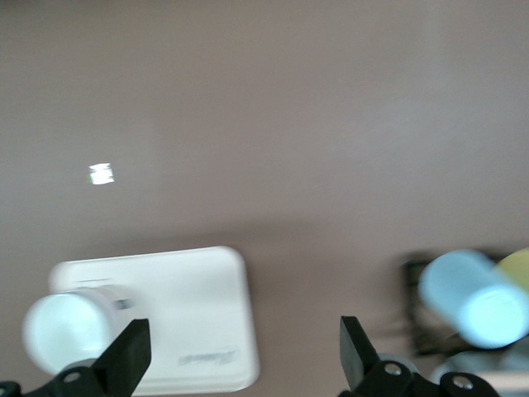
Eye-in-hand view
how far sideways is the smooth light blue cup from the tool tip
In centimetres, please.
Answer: 20.4cm right
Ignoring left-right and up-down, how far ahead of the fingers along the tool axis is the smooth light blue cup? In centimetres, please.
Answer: around 15.1cm
